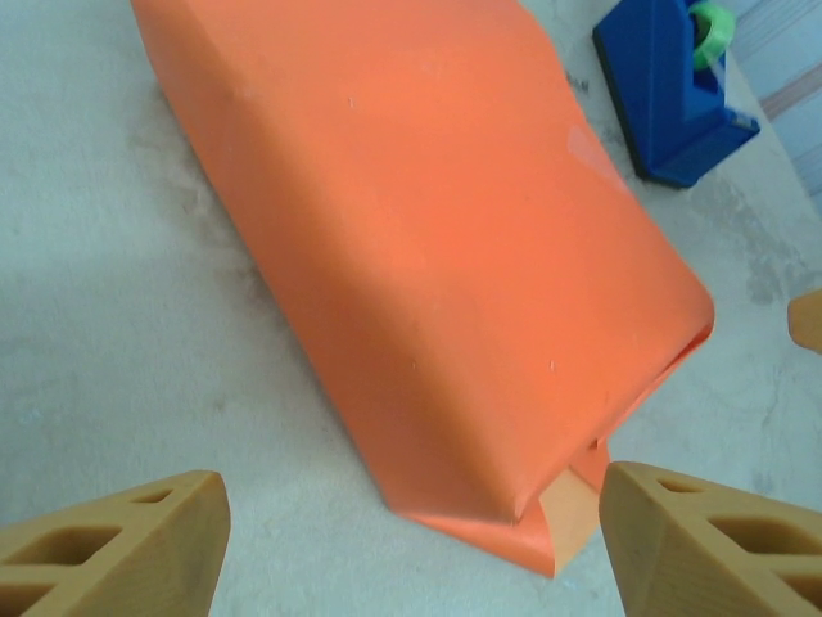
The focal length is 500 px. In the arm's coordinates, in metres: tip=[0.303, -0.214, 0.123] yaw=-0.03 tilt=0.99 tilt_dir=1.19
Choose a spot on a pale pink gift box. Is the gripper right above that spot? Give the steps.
Pale pink gift box: pixel (574, 505)
Going straight down, the gripper lands at: (269, 514)
Error right in the image ~ 0.147 m
Error up in the image ~ 0.008 m
Image right, in the arm's axes = (cos(yaw), sin(yaw)) = (cos(-0.03), sin(-0.03)) = (1.000, -0.030)
Image up, in the arm's axes = (-sin(yaw), cos(yaw)) = (0.030, 1.000)
Move = error right * image right + error up * image up = 0.147 * (1.000, -0.030) + 0.008 * (0.030, 1.000) = (0.147, 0.004) m
Goal = tip + move = (0.303, -0.214) + (0.147, 0.004) = (0.450, -0.210) m
Length of the move = sqrt(0.147**2 + 0.004**2) = 0.147 m
Lined up (within 0.02 m)? 0.147 >= 0.02, so no
